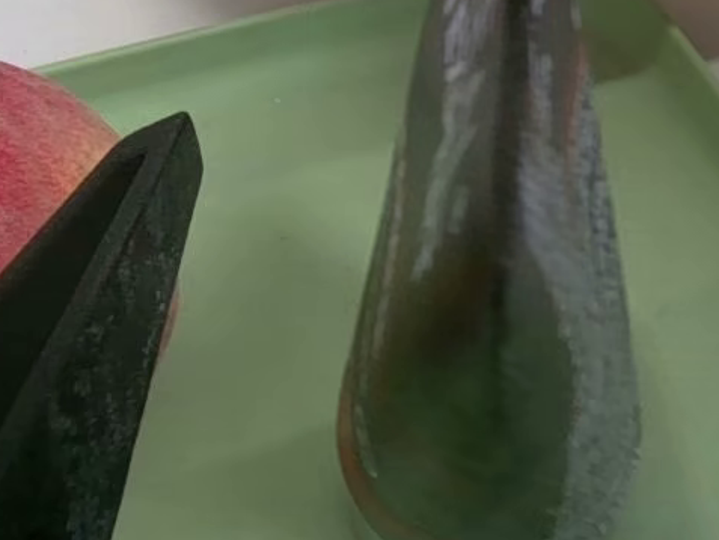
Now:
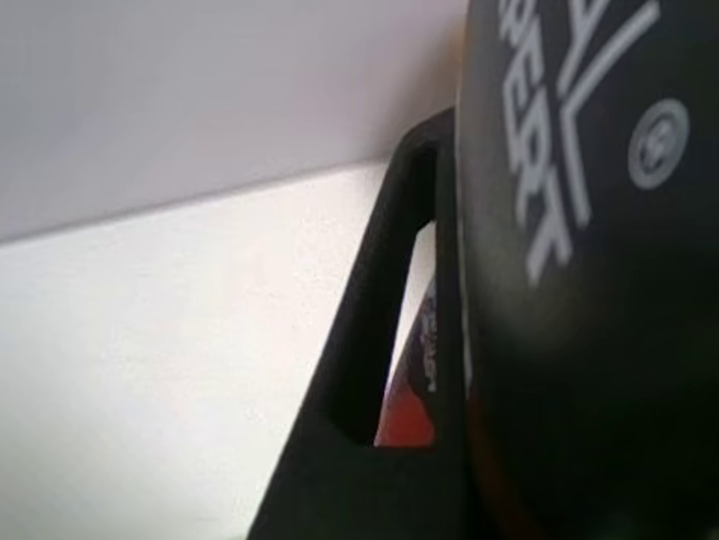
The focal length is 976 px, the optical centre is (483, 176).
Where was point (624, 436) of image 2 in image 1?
on the gripper
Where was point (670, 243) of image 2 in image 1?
on the gripper
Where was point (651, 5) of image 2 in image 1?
out of view
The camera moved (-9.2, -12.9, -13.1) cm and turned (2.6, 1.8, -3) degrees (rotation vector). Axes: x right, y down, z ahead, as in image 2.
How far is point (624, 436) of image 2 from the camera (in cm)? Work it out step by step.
Match in image 1: it moves with the camera, so can't triangulate
Estimated depth ~ 5.9 cm
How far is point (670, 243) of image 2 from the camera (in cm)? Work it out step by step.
Match in image 1: it moves with the camera, so can't triangulate
Estimated depth ~ 5.3 cm
